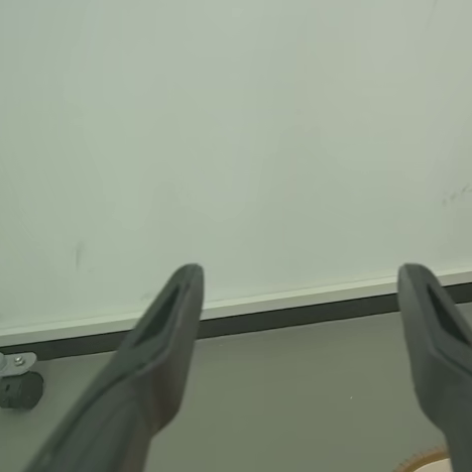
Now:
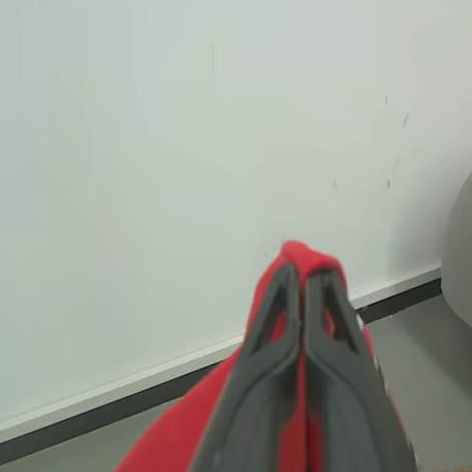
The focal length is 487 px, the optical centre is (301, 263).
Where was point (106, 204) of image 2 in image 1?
[317, 130]
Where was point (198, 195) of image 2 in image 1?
[397, 133]
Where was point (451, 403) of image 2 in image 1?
out of view
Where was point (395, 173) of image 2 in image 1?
out of view
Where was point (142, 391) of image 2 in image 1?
[310, 307]
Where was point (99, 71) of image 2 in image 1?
[336, 7]
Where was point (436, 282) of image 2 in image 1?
out of view
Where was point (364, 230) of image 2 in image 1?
out of view
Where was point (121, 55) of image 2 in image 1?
out of view
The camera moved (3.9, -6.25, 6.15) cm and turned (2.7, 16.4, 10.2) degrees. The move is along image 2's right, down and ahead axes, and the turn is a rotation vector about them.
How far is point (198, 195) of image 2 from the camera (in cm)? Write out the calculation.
In image 1: (397, 133)
Lens distortion: small
Without the rotation = (397, 133) rotated by (-2.7, -16.4, -10.2) degrees = (235, 156)
Shift in y = 156 − 195 = -39 px
Pixels from centre = 156 − 263 = -107 px
Depth = (focal length × move down − pixels from centre × move ahead) ÷ shift = (487 × (-6.25) − (-107) × 6.15) ÷ (-39) = (-3043.75 − (-658.05)) ÷ (-39) = -2385.7 ÷ (-39) = 61.2 cm
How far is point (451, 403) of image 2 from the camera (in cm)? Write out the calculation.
In image 1: out of view, so can't triangulate
Depth by eye ≈ 69.4 cm
